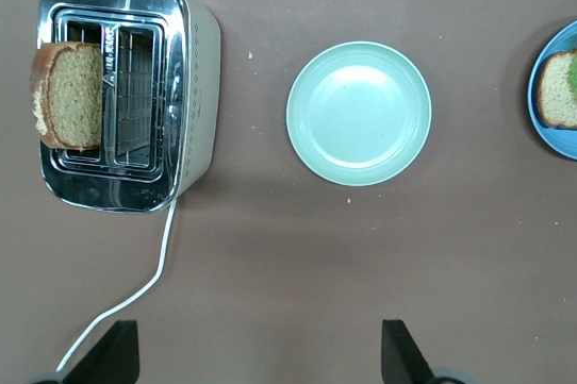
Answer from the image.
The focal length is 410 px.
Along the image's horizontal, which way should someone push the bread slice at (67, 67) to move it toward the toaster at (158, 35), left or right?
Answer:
Right
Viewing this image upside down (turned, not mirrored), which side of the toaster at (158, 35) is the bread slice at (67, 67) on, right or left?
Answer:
Right
